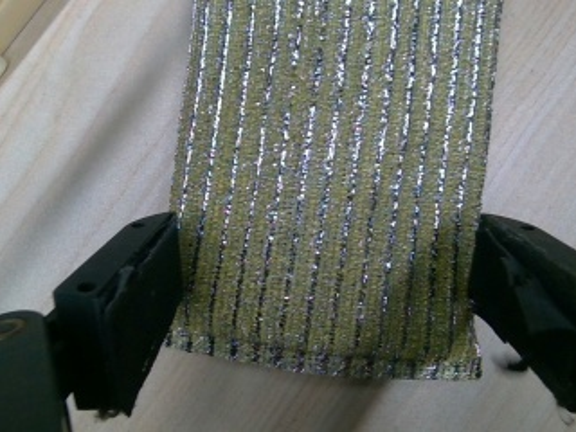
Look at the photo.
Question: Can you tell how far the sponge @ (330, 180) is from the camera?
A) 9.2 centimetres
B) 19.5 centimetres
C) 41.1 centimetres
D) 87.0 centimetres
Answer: A)

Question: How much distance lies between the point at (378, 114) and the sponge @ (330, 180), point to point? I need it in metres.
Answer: 0.020 metres

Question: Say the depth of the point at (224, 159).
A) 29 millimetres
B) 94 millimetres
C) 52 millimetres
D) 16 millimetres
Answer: B)

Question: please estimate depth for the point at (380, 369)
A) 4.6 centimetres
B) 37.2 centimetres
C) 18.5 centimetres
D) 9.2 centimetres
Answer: D)

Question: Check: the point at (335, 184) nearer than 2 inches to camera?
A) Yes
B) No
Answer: B)

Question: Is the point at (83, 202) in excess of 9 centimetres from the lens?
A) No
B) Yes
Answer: B)

